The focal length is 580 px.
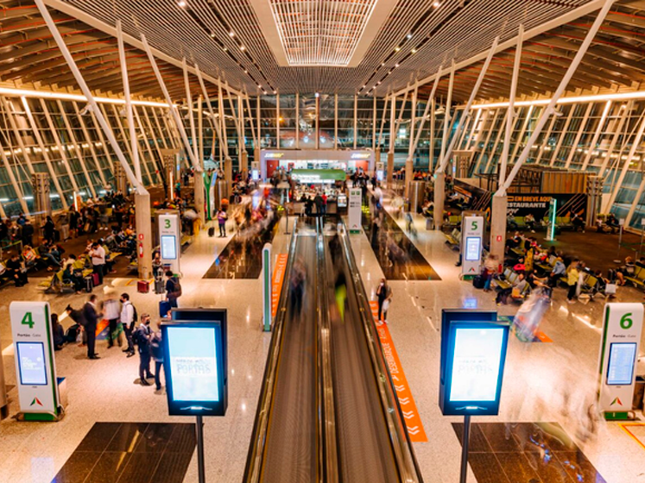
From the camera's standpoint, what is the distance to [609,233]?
28765mm

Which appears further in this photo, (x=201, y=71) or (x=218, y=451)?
(x=201, y=71)

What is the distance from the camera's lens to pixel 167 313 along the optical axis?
47.3 ft

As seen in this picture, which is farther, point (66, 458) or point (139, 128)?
point (139, 128)

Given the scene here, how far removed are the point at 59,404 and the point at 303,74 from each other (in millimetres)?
35664

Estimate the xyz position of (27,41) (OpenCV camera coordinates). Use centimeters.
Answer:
(-1194, -809, 2365)

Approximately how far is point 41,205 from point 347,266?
1545 centimetres

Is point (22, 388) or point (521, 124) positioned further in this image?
point (521, 124)

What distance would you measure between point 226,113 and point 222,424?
55.2 meters

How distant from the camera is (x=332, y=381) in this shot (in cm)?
1113

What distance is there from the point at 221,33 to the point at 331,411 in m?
19.5

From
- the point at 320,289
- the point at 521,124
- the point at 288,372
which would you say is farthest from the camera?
the point at 521,124

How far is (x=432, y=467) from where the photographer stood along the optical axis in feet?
27.6

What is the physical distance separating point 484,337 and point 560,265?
1315 centimetres

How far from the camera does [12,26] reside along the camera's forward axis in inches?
812

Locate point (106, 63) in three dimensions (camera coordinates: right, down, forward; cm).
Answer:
(-1188, -982, 3218)

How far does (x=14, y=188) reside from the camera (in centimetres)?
2938

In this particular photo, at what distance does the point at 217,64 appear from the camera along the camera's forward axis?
34.3 m

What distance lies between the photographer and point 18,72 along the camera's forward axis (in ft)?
94.7

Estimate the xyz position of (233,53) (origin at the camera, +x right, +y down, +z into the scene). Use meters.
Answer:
(-4.66, -9.88, 30.59)

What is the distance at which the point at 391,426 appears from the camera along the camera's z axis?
9.05 meters

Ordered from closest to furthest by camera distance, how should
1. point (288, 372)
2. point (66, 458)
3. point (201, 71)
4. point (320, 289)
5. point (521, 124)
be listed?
point (66, 458) < point (288, 372) < point (320, 289) < point (201, 71) < point (521, 124)

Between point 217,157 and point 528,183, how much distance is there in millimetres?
39561
